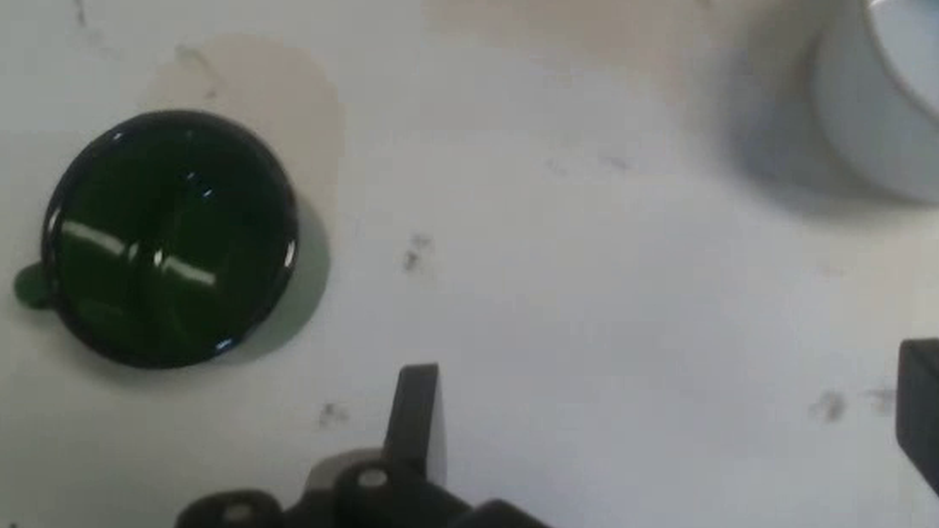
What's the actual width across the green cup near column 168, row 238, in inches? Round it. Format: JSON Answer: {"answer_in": 3}
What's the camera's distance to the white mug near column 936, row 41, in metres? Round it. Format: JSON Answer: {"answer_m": 0.39}
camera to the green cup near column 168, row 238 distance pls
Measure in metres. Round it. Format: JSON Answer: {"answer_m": 0.40}
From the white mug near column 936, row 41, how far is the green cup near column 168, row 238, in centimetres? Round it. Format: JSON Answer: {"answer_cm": 30}
